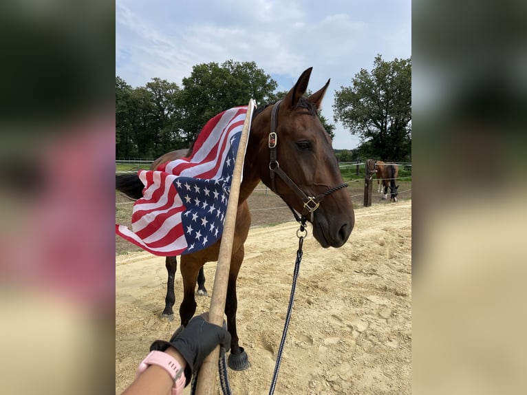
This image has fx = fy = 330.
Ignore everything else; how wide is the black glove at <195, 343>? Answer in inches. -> 3.8
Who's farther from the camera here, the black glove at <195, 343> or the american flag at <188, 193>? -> american flag
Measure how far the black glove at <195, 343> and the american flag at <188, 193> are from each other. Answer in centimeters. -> 78.8
